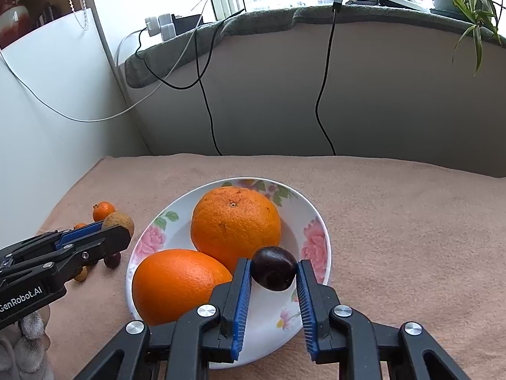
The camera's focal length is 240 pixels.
**Question:** Judging from the image, how far is the white flowered plate at pixel (319, 233) from the dark cherry at pixel (274, 273)?
**Answer:** 7.6 cm.

**Question:** How far off is the dark cherry from whoever took this picture?
**Answer:** 11.2 cm.

**Question:** What does the dark cherry measure across?
**Answer:** 2.3 cm.

